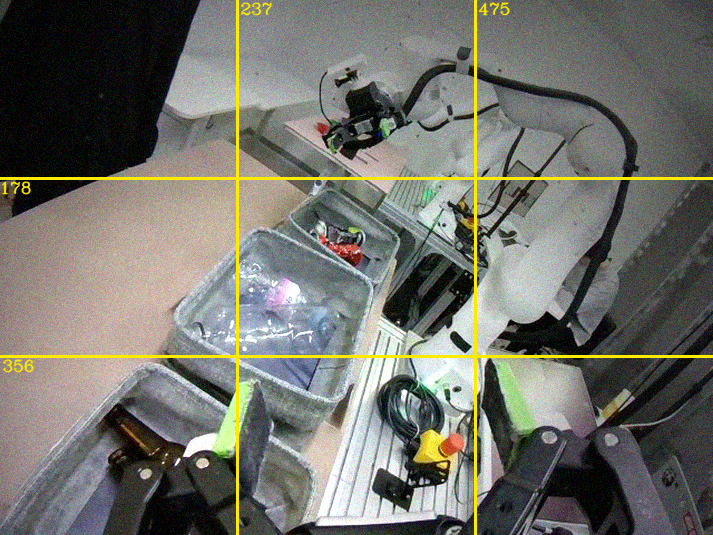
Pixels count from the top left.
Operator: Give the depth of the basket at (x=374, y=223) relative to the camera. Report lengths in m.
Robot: 1.001
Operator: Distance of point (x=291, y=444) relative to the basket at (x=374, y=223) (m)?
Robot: 0.634
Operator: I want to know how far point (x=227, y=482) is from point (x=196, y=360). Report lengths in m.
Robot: 0.373
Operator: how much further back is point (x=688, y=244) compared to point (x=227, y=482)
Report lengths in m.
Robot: 2.148
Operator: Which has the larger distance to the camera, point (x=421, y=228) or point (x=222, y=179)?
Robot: point (x=421, y=228)
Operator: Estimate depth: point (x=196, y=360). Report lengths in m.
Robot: 0.431
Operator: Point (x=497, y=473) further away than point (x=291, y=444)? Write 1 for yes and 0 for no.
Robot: 1
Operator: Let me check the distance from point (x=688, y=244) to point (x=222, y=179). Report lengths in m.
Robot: 3.063
